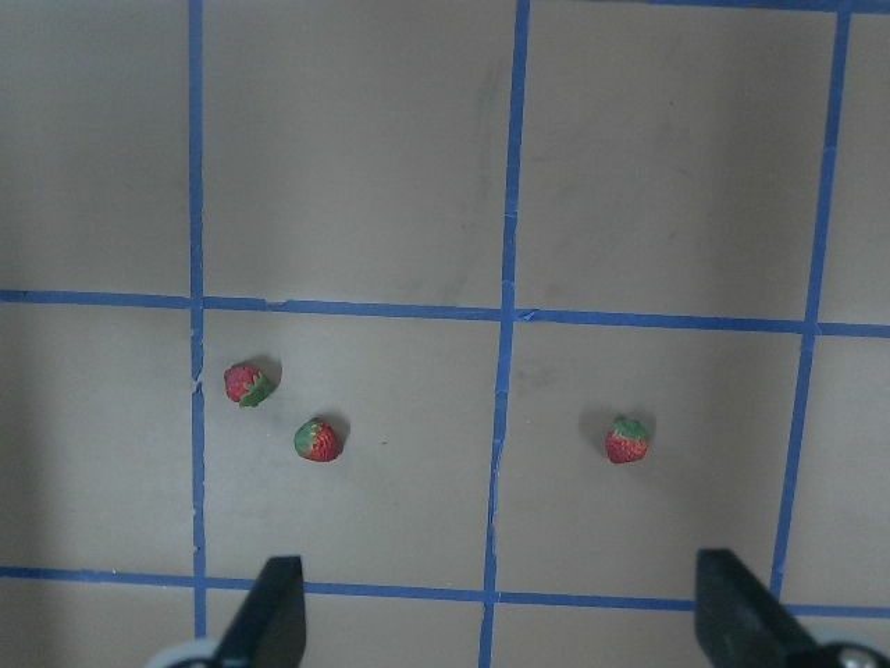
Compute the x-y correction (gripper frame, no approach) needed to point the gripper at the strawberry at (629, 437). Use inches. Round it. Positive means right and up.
5, -2

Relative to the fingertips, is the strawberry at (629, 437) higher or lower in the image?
Higher

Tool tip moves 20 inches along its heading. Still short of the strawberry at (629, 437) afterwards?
No

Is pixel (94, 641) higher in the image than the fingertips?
No

